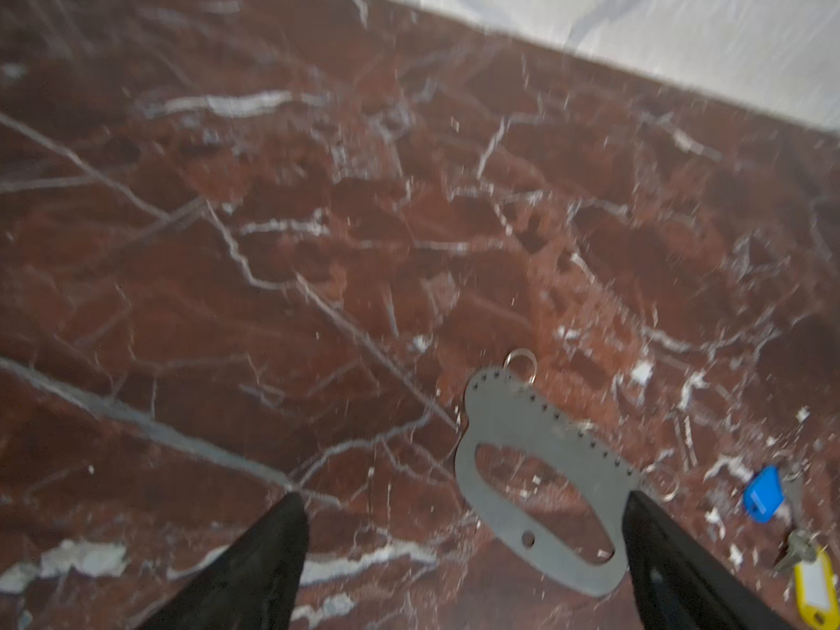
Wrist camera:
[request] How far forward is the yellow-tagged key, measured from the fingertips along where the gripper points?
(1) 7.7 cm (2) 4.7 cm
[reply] 1
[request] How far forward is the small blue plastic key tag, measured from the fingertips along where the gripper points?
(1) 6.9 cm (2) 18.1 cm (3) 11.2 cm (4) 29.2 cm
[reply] 3
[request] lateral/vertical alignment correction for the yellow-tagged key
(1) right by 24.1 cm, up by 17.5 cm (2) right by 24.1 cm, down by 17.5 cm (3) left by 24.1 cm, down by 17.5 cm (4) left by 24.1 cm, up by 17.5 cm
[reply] 2
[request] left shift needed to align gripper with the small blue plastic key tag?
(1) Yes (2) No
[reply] 2
